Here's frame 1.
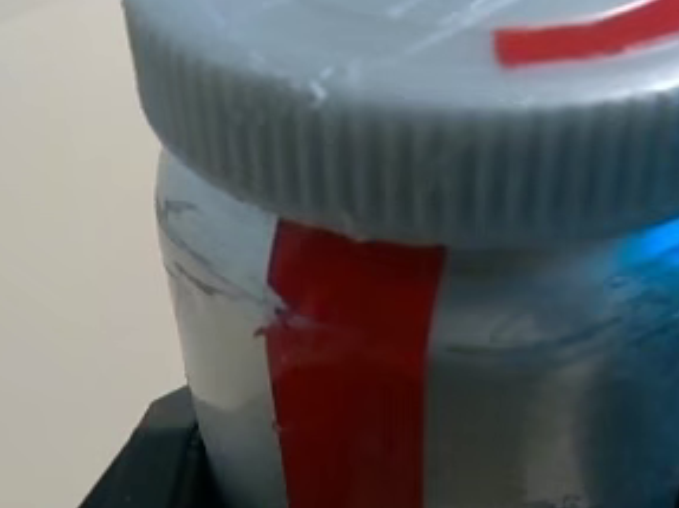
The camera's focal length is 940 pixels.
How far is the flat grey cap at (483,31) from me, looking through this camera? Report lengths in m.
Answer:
0.064 m
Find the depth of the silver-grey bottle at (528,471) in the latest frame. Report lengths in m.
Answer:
0.075 m
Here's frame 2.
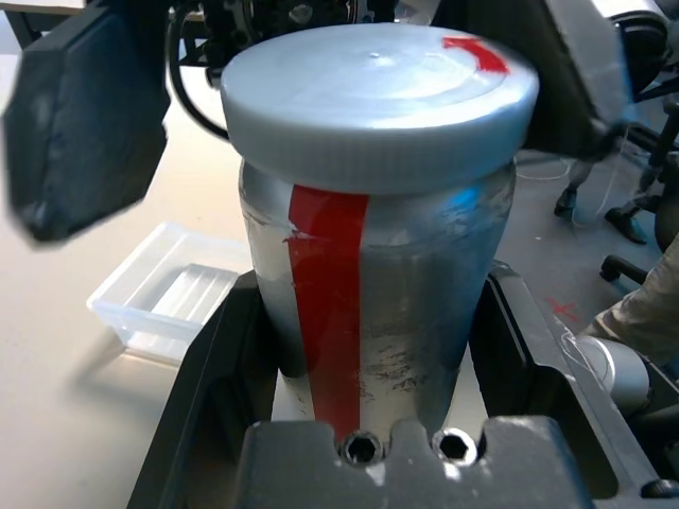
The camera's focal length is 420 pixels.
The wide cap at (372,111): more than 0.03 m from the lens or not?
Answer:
yes
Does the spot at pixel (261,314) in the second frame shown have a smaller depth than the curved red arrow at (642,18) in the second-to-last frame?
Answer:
no
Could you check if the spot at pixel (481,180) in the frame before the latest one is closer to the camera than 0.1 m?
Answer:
yes
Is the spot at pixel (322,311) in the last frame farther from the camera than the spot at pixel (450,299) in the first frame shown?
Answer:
yes
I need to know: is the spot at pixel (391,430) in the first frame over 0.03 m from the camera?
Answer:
yes
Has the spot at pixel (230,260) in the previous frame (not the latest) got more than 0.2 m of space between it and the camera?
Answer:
no
